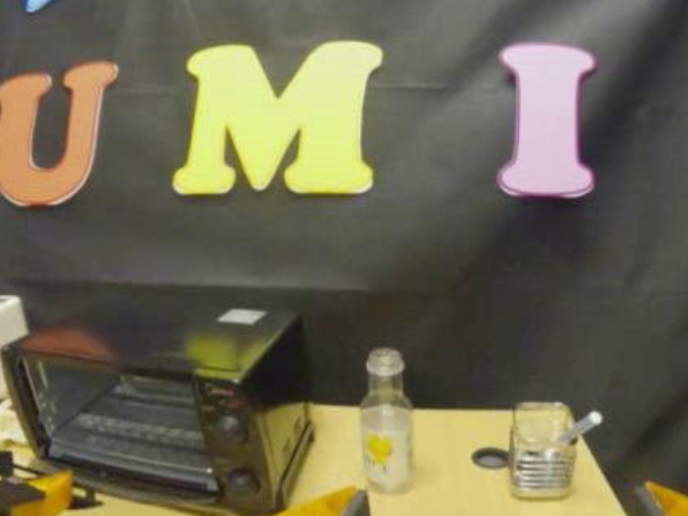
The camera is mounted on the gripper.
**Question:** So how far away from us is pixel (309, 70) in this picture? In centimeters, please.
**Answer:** roughly 79.1 centimeters

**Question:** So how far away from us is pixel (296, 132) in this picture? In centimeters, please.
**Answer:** roughly 81.0 centimeters

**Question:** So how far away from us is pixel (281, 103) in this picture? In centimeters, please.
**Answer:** roughly 80.7 centimeters

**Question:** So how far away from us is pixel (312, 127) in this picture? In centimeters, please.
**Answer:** roughly 80.3 centimeters

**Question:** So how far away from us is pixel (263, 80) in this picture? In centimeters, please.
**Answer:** roughly 80.7 centimeters

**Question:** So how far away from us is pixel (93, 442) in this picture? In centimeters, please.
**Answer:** roughly 59.4 centimeters

